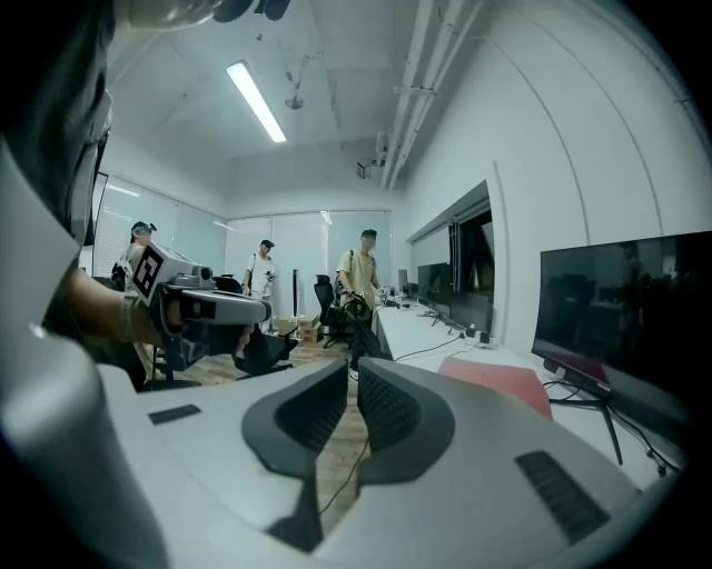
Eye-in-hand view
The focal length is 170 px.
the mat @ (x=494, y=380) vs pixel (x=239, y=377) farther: Pixel (x=239, y=377).
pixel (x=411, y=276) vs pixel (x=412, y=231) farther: Pixel (x=411, y=276).
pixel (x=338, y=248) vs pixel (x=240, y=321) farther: Pixel (x=338, y=248).
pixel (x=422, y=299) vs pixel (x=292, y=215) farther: Pixel (x=292, y=215).
